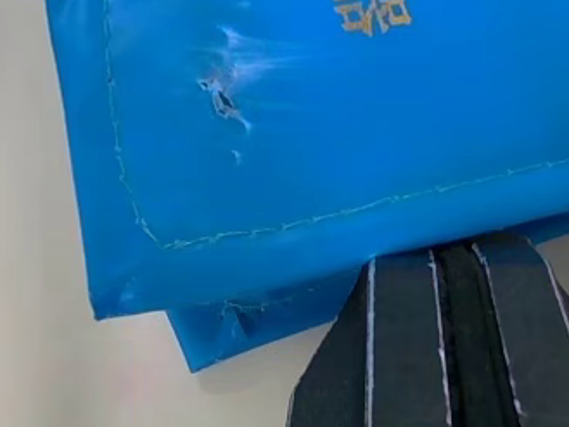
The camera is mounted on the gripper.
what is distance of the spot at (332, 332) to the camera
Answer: 7.5 centimetres
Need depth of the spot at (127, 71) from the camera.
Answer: 9.5 centimetres
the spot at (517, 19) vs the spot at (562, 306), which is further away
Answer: The spot at (517, 19)
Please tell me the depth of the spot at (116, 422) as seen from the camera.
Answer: 10.4 centimetres
